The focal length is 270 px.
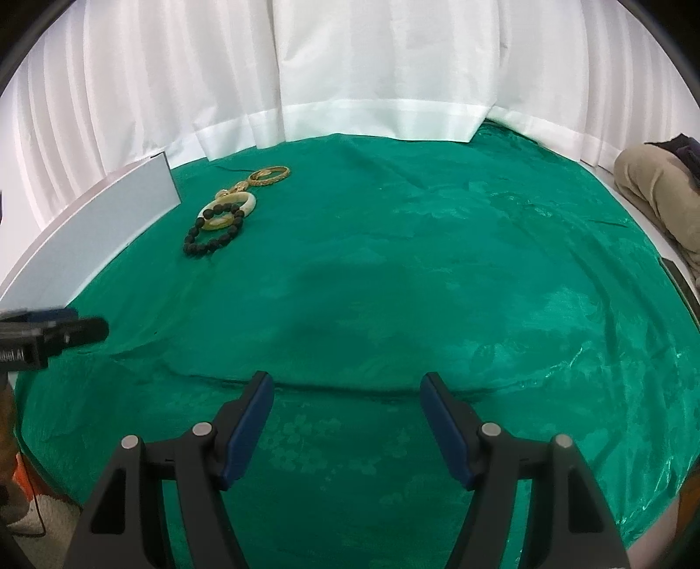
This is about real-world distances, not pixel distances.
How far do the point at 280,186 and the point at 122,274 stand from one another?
0.758 feet

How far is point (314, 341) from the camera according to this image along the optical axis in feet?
0.498

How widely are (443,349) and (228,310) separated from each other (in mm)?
142

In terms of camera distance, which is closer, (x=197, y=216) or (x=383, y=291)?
(x=383, y=291)

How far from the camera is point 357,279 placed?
0.600ft

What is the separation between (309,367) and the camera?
14.1 cm

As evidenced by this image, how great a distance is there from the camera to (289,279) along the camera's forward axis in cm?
19.1

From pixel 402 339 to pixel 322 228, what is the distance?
0.137 metres

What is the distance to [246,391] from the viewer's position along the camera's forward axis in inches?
3.60

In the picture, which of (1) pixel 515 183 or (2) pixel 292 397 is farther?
(1) pixel 515 183

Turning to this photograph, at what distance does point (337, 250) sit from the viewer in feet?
0.683

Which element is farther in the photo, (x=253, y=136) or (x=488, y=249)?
(x=253, y=136)

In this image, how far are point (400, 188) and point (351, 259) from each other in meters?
0.146

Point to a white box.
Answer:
(101, 219)

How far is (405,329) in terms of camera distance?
5.95 inches

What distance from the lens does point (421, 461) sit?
0.337ft

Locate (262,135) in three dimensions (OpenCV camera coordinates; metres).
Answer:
(-0.179, -0.355, 0.458)

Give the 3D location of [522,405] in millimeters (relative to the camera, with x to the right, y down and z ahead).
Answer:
(89, 51, 111)
